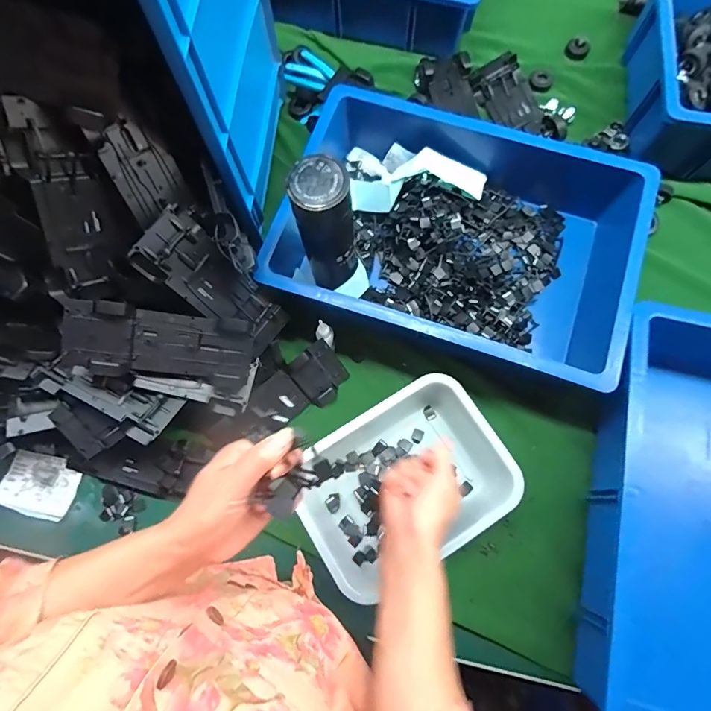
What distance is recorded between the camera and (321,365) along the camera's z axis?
56.6cm

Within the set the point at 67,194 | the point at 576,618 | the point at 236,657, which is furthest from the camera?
the point at 576,618

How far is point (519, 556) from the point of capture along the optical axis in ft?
1.816

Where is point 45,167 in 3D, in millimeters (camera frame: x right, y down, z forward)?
(-287, -174, 388)

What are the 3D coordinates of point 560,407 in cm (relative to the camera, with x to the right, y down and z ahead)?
(28.7, 7.3, 58.7)

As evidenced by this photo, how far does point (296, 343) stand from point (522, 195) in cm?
41.0

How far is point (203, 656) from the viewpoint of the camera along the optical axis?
259 millimetres

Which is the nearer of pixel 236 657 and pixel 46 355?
pixel 236 657

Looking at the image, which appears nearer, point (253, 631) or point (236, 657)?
point (236, 657)

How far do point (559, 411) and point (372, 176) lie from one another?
447 millimetres

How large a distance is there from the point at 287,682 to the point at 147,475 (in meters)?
0.397

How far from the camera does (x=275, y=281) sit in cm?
52.1

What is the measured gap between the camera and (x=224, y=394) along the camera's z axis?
516mm

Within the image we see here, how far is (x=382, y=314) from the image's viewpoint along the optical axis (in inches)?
19.88

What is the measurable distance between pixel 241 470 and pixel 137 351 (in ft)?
0.822

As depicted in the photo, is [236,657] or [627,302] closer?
[236,657]

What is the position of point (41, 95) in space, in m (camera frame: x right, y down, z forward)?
(-0.276, -0.228, 0.368)

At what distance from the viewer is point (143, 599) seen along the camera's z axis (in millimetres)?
309

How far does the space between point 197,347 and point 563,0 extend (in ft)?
2.849

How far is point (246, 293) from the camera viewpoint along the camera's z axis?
510 mm

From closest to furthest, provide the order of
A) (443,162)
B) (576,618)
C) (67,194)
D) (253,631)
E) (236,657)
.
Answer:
(236,657) < (253,631) < (67,194) < (576,618) < (443,162)

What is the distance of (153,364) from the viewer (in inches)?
19.03

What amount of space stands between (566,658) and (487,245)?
21.02 inches
